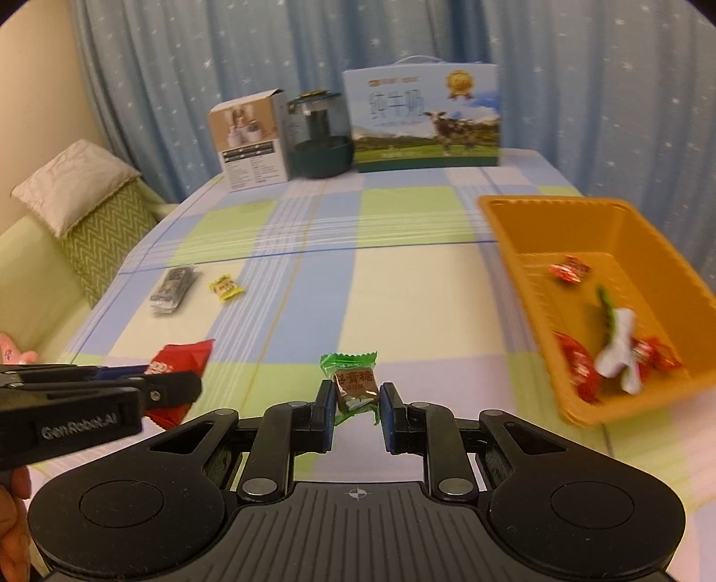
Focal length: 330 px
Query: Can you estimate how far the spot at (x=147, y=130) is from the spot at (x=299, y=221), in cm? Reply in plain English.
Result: The actual distance between the spot at (x=299, y=221) and the spot at (x=147, y=130) is close to 120.1 cm.
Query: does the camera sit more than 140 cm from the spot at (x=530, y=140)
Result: No.
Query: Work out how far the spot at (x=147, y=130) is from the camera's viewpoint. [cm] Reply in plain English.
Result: Seen from the camera, the spot at (x=147, y=130) lies at a depth of 109.5 cm.
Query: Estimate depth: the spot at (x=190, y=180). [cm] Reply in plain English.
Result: The z-distance from the camera to the spot at (x=190, y=180) is 121.2 cm.
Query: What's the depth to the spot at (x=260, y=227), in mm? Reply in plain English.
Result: The z-distance from the camera to the spot at (x=260, y=227) is 498 mm.
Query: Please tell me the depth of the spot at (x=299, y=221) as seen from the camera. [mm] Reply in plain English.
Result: The camera sees the spot at (x=299, y=221) at a depth of 490 mm.
